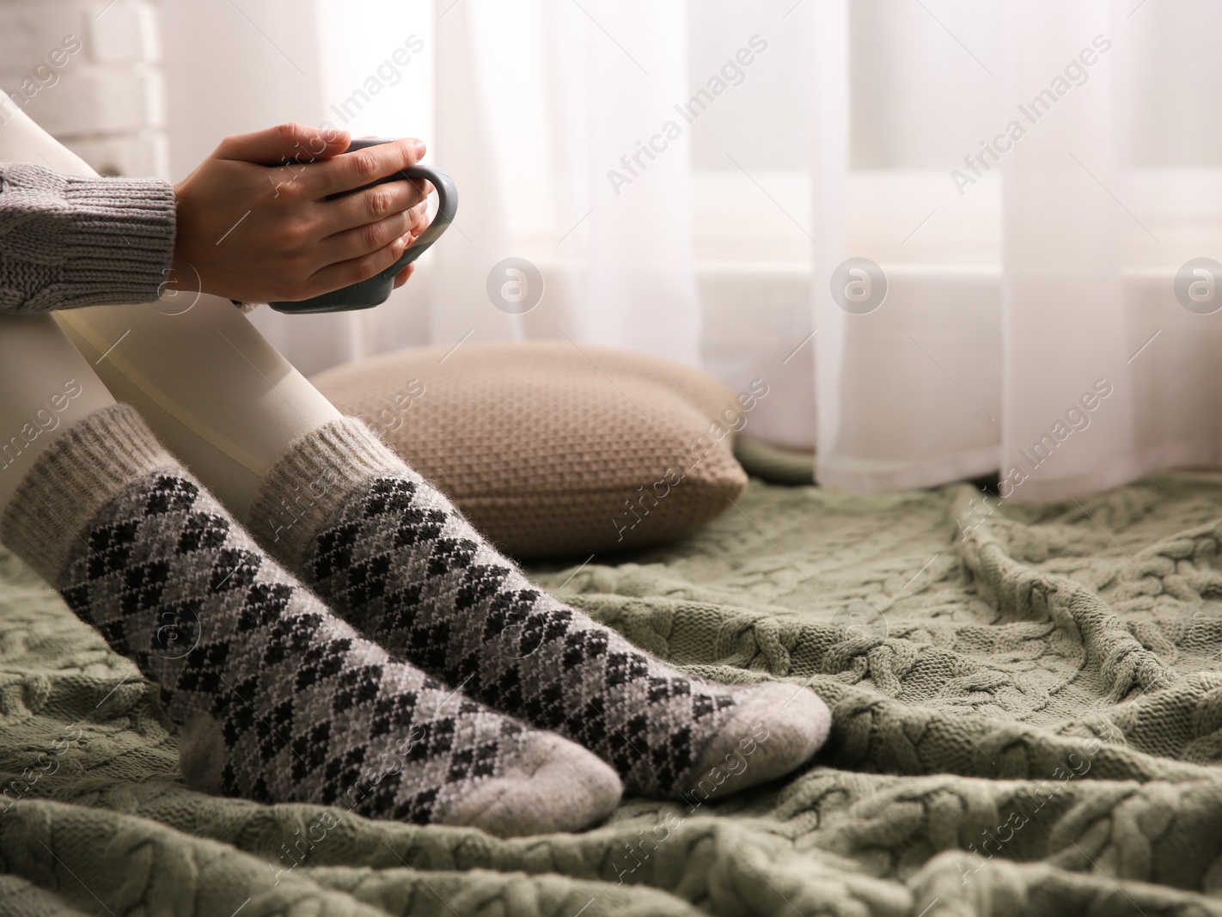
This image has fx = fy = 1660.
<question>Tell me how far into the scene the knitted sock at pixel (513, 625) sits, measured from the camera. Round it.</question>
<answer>93cm</answer>
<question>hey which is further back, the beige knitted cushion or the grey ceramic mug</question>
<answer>the beige knitted cushion</answer>
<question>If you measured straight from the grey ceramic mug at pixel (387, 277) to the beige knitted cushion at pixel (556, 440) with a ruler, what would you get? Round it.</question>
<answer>30cm</answer>
